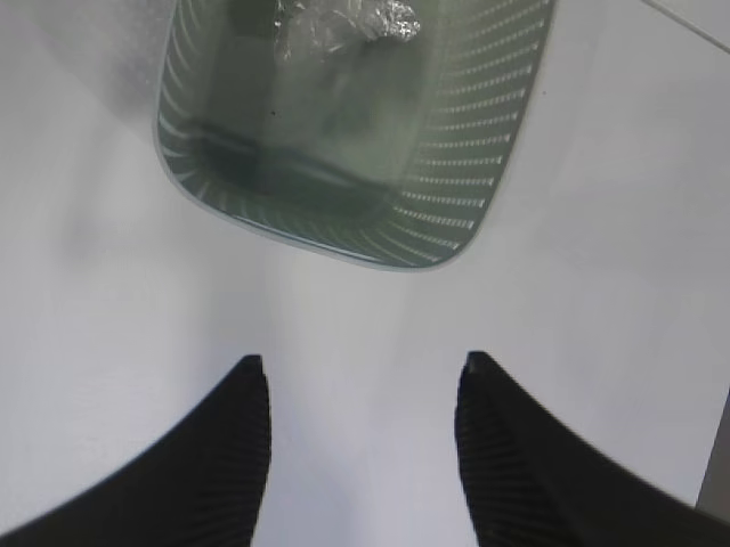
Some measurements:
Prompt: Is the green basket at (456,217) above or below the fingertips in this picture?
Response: above

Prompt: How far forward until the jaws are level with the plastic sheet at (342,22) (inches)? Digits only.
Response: 8.4

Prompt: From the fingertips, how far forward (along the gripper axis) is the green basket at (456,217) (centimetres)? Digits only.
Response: 15.4

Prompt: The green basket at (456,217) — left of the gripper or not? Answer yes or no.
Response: no

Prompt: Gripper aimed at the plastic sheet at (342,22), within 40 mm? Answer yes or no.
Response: no

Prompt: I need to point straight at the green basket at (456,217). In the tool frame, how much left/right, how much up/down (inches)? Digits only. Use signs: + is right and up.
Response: (1.9, -1.0)

